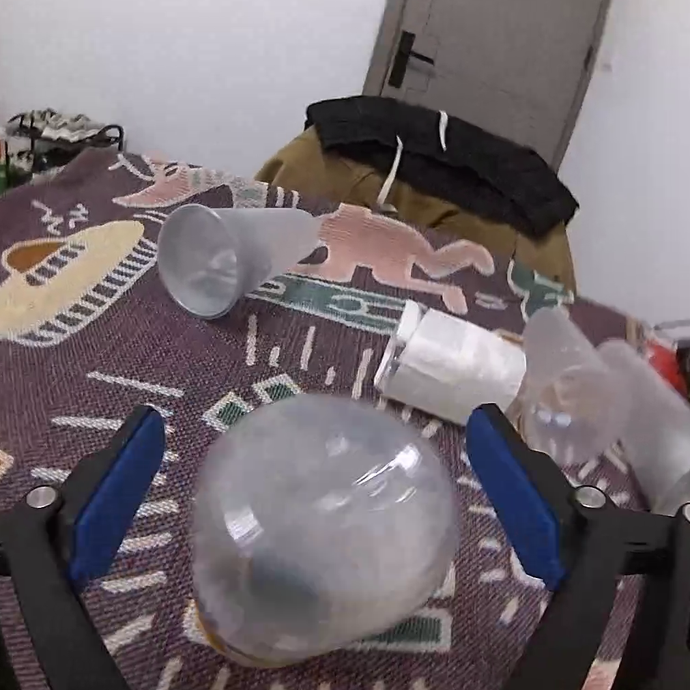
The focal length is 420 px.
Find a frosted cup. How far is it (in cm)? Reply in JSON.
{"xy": [226, 256], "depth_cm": 29.6}
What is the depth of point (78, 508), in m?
0.06
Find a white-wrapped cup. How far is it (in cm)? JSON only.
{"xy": [450, 366], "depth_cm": 25.4}
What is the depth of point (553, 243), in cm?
58.5
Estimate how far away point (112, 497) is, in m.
0.07
